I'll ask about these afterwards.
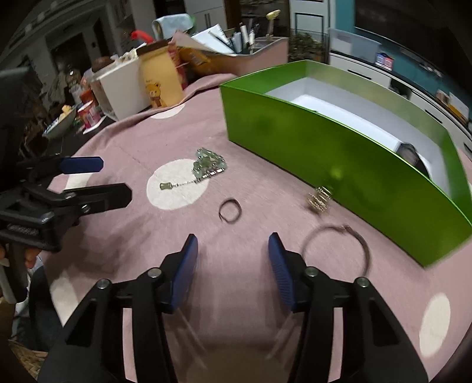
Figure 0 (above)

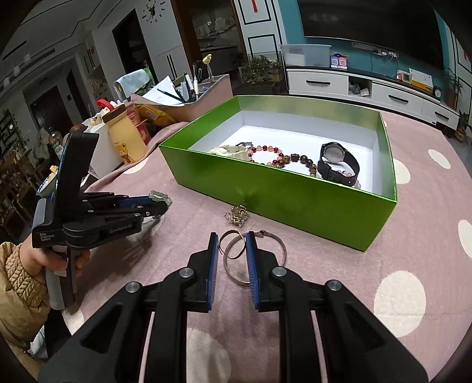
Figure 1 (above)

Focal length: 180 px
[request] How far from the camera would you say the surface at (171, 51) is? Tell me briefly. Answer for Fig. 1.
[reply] Somewhere near 2.019 m.
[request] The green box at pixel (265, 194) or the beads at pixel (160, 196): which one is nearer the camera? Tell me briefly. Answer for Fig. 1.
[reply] The green box.
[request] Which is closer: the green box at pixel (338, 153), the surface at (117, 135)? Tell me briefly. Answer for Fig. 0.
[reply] The green box at pixel (338, 153), by the look of it.
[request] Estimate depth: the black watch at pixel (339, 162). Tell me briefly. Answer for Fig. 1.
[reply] 0.228 m from the camera.
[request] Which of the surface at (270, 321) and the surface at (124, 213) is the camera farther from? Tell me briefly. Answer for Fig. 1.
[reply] Probably the surface at (124, 213).
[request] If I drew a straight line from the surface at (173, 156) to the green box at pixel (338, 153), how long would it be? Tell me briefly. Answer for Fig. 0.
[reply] Roughly 0.180 m in a straight line.
